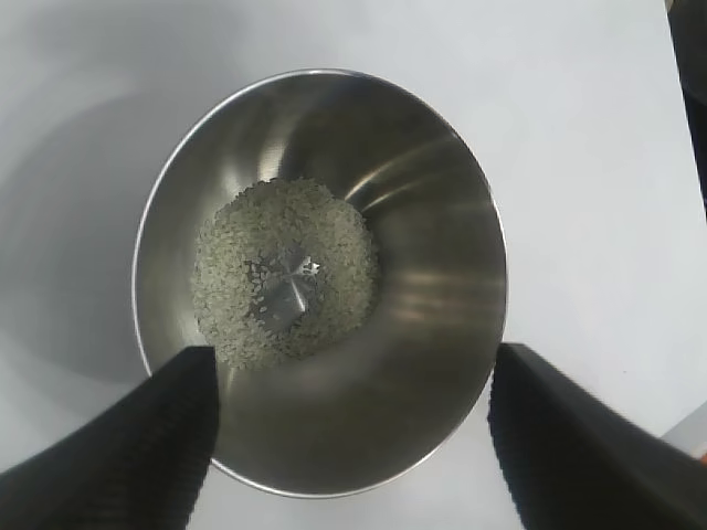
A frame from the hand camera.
Seen from the camera, which is farther off, the spot at pixel [597, 485] or the spot at pixel [487, 150]?

the spot at pixel [487, 150]

Which one is more distant from the lens: the spot at pixel [264, 218] or the spot at pixel [517, 493]?

the spot at pixel [264, 218]

How far are the spot at pixel [597, 485] and the spot at pixel [264, 218] from each other?

about 32.1 cm

Work out which of the spot at pixel [223, 19] and the spot at pixel [178, 410] is closer to the camera.

the spot at pixel [178, 410]

Checking: how far is the spot at pixel [194, 364] from my camera right now?

about 10.7 cm

